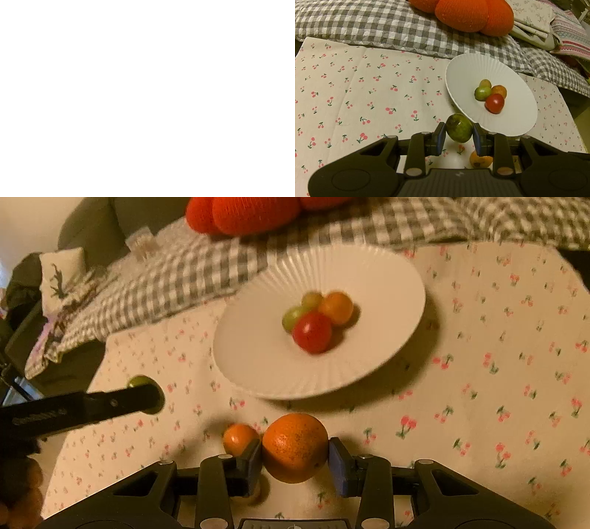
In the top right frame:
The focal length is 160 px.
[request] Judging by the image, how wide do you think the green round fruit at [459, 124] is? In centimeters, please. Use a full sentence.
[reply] The width of the green round fruit at [459, 124] is 3 centimeters.
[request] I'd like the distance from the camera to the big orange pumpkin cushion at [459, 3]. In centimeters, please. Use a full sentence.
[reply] The big orange pumpkin cushion at [459, 3] sits 32 centimeters from the camera.
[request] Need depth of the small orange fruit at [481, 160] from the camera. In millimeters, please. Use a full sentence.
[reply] The z-distance from the camera to the small orange fruit at [481, 160] is 208 millimeters.
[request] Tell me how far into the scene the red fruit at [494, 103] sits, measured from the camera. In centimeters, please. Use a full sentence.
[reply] The camera sees the red fruit at [494, 103] at a depth of 29 centimeters.
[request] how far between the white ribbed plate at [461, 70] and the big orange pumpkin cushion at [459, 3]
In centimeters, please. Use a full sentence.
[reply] In the real scene, the white ribbed plate at [461, 70] and the big orange pumpkin cushion at [459, 3] are separated by 15 centimeters, point to point.
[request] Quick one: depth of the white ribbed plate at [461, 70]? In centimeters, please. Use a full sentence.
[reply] Seen from the camera, the white ribbed plate at [461, 70] lies at a depth of 33 centimeters.
